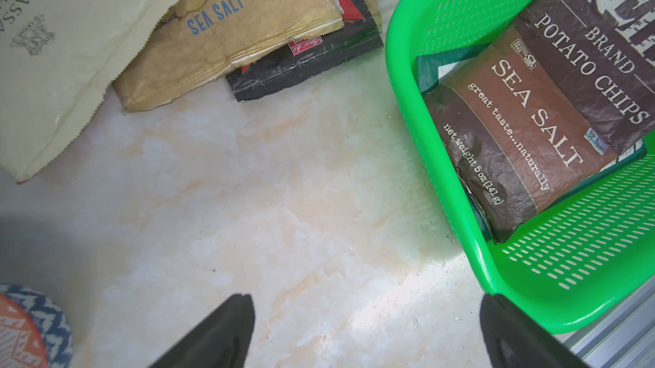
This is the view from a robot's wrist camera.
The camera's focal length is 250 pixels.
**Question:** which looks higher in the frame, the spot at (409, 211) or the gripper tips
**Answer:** the spot at (409, 211)

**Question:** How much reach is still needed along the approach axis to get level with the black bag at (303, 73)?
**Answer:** 18.8cm

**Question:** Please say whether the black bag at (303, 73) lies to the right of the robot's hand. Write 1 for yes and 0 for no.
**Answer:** 0

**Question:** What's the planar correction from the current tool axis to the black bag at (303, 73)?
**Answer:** 5.4cm left, 5.0cm up

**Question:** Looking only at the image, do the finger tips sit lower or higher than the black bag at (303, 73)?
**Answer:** lower

